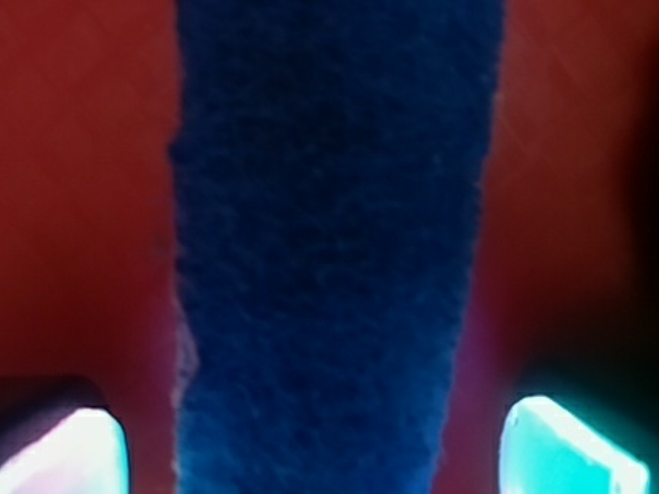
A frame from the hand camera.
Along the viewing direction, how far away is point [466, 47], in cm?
Somewhere near 8.2 centimetres.
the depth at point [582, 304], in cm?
It's roughly 9.1 centimetres from the lens.
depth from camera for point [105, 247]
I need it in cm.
I'd estimate 8.9 centimetres.
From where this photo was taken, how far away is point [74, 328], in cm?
Somewhere near 9.2 centimetres.
